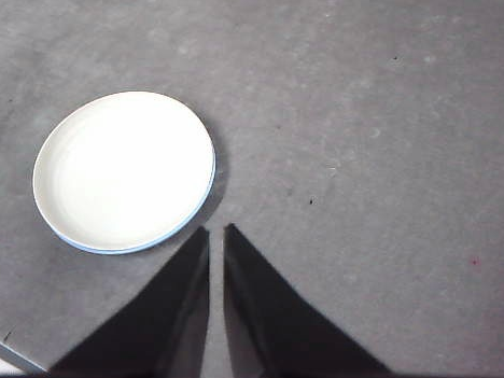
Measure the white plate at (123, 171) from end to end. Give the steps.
Real size ≈ 20.0 cm
Edge pixels: (44, 218), (204, 127)
Apparent size = √((204 − 44)² + (218 − 127)²) = 184 px
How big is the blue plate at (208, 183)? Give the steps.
Real size ≈ 20.2 cm
Edge pixels: (41, 214), (207, 131)
Apparent size = √((207 − 41)² + (214 − 131)²) = 186 px
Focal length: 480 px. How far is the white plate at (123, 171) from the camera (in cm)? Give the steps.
Depth = focal length × real size ÷ apparent size = 480 × 20.0 ÷ 184 = 52.2 cm
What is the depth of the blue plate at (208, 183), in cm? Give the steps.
Depth = focal length × real size ÷ apparent size = 480 × 20.2 ÷ 186 = 52.1 cm
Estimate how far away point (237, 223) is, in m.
0.51
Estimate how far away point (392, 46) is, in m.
0.63
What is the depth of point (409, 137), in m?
0.54
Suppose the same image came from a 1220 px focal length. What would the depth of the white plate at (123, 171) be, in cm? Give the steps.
Depth = focal length × real size ÷ apparent size = 1220 × 20.0 ÷ 184 = 132.6 cm
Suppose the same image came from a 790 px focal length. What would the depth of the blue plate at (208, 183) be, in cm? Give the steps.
Depth = focal length × real size ÷ apparent size = 790 × 20.2 ÷ 186 = 85.8 cm
